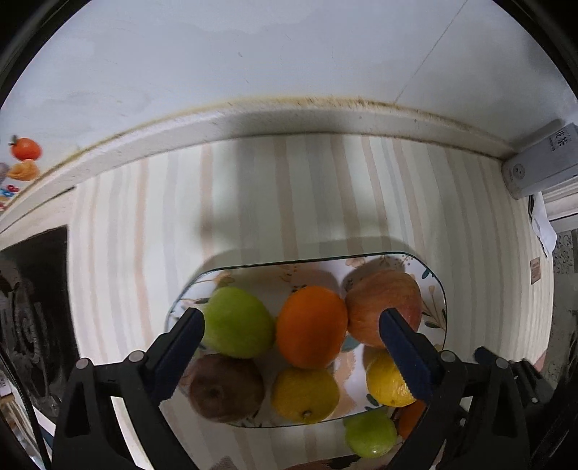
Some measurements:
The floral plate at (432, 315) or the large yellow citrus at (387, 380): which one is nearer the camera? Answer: the large yellow citrus
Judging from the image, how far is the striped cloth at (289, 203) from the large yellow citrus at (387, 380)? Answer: 18.5 centimeters
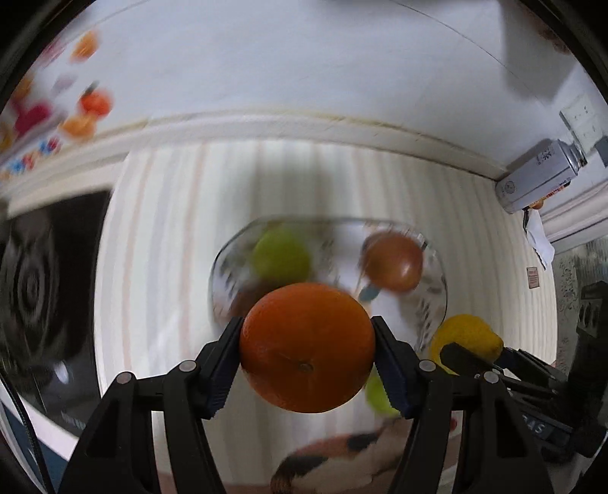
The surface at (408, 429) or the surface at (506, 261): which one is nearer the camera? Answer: the surface at (408, 429)
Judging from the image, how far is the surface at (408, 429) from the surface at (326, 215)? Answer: 31.3 centimeters
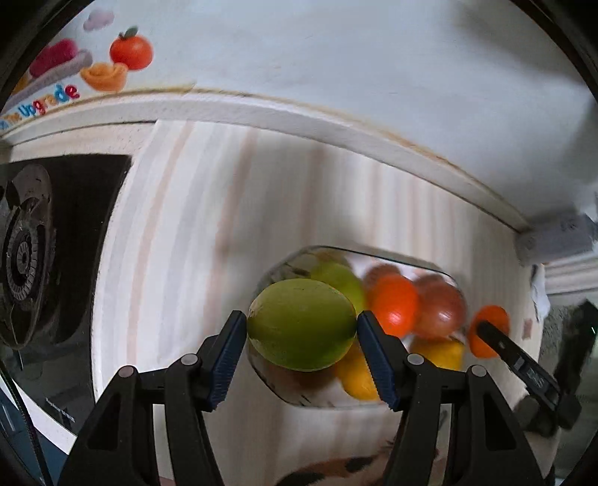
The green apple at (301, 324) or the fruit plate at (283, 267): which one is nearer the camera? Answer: the green apple
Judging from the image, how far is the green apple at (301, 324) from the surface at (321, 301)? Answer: 1.5 centimeters
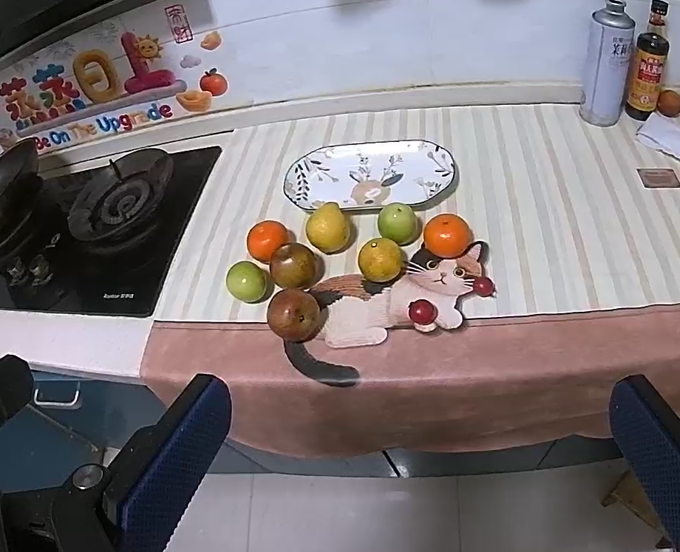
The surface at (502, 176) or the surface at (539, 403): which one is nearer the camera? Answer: the surface at (539, 403)
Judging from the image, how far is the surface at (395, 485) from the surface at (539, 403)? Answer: 75.4 centimeters
